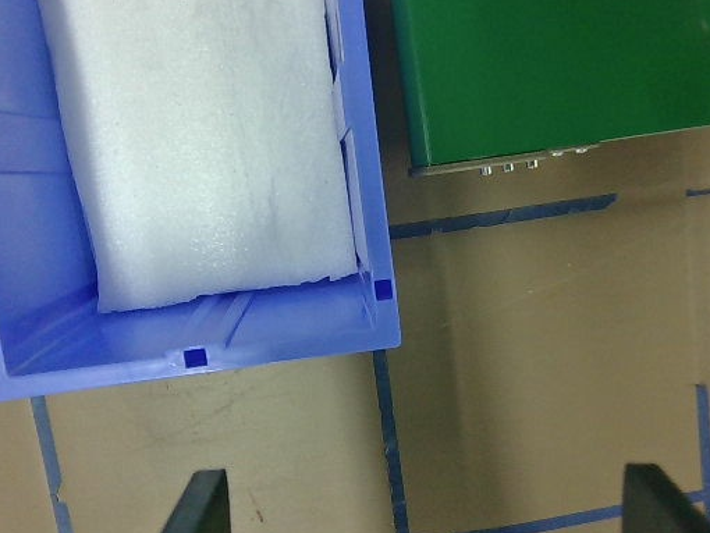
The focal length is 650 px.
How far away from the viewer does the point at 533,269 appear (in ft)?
1.518

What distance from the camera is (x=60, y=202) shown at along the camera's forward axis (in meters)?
0.389

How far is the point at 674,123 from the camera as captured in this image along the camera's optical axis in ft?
1.236

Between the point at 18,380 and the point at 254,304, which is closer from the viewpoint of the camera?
the point at 18,380

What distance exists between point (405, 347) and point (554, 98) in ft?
0.654

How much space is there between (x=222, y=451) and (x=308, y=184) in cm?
20.6

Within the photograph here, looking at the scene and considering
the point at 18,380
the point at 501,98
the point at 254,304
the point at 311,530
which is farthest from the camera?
the point at 311,530

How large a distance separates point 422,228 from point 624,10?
18.5 cm

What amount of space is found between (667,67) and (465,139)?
0.417ft

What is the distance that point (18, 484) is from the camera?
466mm

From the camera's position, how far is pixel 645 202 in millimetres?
460

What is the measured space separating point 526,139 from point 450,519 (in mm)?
290

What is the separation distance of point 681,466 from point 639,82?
11.81 inches

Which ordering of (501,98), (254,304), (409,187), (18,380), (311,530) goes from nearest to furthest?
(18,380)
(501,98)
(254,304)
(409,187)
(311,530)

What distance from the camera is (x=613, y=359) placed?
1.563ft

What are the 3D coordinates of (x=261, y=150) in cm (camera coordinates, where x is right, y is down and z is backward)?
(-5.9, -7.3, -40.5)

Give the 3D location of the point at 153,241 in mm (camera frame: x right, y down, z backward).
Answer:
(-126, -16, -409)

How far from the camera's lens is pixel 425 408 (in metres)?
0.474

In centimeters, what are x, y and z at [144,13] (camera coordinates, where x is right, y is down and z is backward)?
(-12.7, -15.3, -39.0)

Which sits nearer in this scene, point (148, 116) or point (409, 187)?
point (148, 116)

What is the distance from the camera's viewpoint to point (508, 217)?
456 millimetres

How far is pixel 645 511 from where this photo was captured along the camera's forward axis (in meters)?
0.133

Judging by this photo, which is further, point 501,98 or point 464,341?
point 464,341
